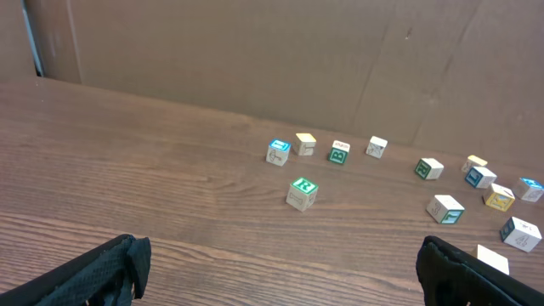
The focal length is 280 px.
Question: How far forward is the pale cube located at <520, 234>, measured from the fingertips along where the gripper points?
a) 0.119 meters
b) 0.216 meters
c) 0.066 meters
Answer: b)

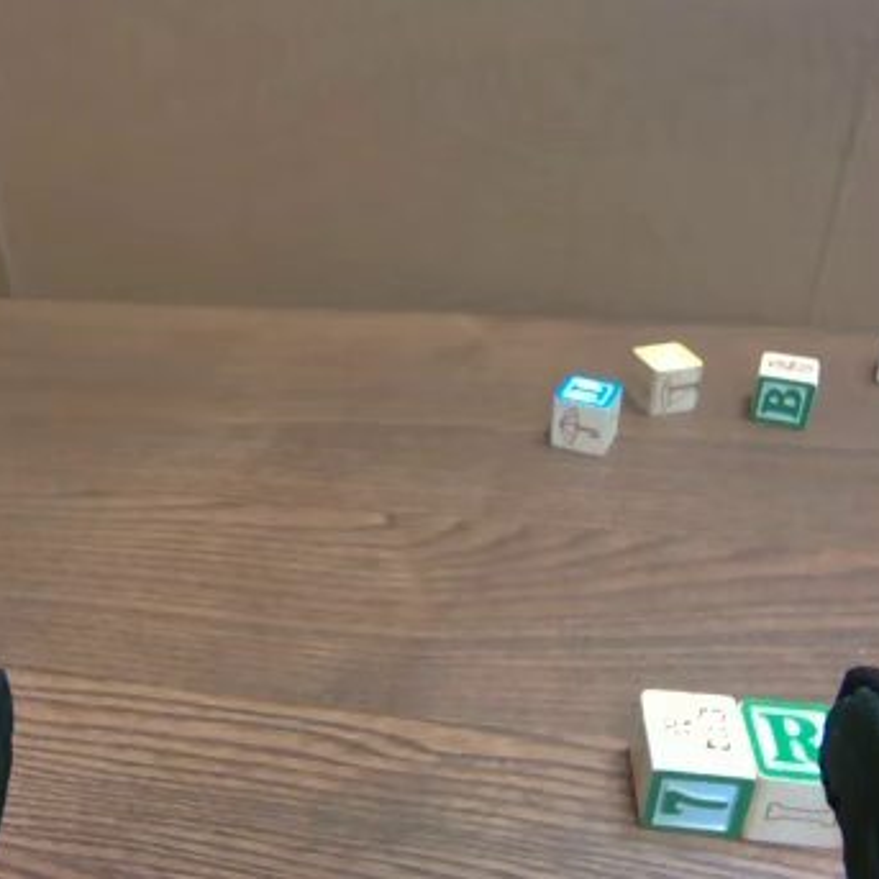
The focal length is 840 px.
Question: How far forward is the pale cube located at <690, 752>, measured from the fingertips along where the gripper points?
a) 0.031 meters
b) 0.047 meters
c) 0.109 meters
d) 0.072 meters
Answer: c)

